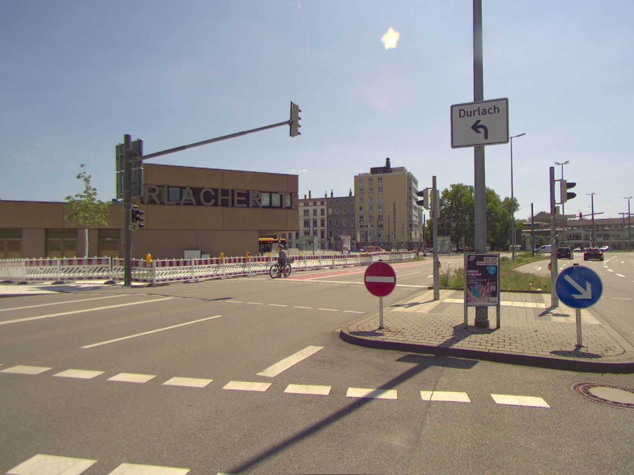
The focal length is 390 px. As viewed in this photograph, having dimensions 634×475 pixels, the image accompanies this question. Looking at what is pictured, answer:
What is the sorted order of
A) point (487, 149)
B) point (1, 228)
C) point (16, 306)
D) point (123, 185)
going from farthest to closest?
point (1, 228) → point (123, 185) → point (16, 306) → point (487, 149)

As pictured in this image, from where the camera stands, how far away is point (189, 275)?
18634 mm

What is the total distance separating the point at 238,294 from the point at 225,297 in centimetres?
70

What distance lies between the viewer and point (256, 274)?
776 inches

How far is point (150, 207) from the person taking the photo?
2938 centimetres

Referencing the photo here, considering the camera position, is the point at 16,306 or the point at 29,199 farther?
the point at 29,199

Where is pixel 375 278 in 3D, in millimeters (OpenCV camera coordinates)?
(1004, 689, 6672)

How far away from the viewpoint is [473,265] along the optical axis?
21.7 feet

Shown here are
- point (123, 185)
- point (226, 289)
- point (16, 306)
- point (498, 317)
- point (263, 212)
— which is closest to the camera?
point (498, 317)

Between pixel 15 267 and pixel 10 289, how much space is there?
6812 mm

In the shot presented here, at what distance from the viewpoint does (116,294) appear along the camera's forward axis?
11.4 m

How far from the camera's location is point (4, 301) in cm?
1036

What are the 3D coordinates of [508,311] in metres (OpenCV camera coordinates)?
(4.23, 1.58, 8.38)

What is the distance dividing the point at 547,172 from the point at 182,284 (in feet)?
39.6

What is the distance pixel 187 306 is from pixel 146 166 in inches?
905

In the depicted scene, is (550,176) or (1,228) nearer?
(550,176)

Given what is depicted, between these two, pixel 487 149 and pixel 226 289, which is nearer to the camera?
pixel 487 149

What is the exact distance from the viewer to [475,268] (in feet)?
21.8

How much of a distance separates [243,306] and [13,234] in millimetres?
24759

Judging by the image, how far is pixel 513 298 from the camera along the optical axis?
1062 cm

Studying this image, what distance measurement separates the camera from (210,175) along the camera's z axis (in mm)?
31157

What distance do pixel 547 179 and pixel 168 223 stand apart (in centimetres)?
2630

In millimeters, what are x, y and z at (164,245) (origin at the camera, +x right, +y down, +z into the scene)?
(-11308, 550, 29682)
